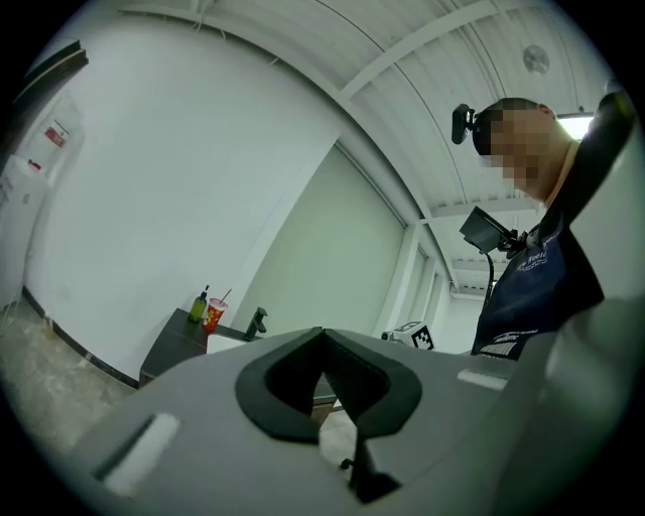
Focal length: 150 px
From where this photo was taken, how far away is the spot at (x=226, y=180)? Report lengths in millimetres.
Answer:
Estimated at 708 mm.
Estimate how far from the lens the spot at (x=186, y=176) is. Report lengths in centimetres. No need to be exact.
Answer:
I'd estimate 59 cm.
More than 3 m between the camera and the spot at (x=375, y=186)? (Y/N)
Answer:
N.
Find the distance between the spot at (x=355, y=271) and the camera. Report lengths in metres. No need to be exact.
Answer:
It's about 1.45 m away.
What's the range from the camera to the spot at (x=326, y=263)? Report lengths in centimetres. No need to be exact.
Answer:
About 126 cm.
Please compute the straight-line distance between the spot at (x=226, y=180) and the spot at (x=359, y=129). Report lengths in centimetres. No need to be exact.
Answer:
Roughly 130 cm in a straight line.
